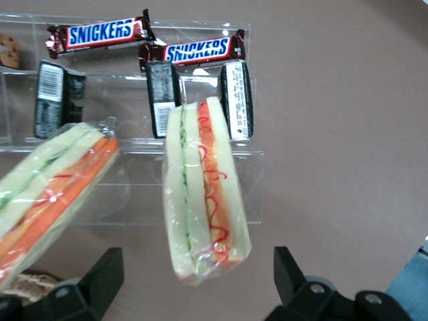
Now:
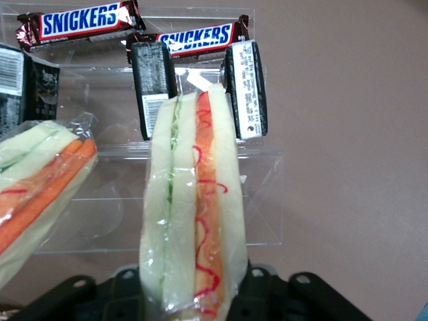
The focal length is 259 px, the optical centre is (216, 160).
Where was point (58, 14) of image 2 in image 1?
[82, 27]
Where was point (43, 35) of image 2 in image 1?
[69, 44]
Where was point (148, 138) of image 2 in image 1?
[159, 136]
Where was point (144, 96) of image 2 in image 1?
[155, 104]
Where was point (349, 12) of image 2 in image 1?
[334, 26]
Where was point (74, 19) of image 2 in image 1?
[95, 31]
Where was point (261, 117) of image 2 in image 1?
[248, 122]
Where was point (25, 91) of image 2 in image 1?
[63, 98]
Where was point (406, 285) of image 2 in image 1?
[376, 266]
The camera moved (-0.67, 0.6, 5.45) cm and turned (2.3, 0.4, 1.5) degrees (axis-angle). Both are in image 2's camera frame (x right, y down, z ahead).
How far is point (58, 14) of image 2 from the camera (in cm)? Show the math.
Same point in image 1: (82, 27)
Lens distortion: small
Without the rotation = (82, 27) rotated by (-2.3, -0.4, -1.5) degrees = (79, 43)
Shift in y = 43 - 14 = 29 px
Pixels from centre = 43 - 160 = -117 px
Depth = (focal length * move down - pixels from centre * move ahead) / shift = (259 * 0.6 - (-117) * 5.45) / 29 = (155.4 - (-637.65)) / 29 = 793.05 / 29 = 27.3 cm
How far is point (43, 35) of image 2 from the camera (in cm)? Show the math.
Same point in image 1: (69, 44)
Lens distortion: small
Without the rotation = (69, 44) rotated by (-2.3, -0.4, -1.5) degrees = (66, 60)
Shift in y = 60 - 35 = 25 px
Pixels from centre = 60 - 160 = -100 px
Depth = (focal length * move down - pixels from centre * move ahead) / shift = (259 * 0.6 - (-100) * 5.45) / 25 = (155.4 - (-545)) / 25 = 700.4 / 25 = 28.0 cm
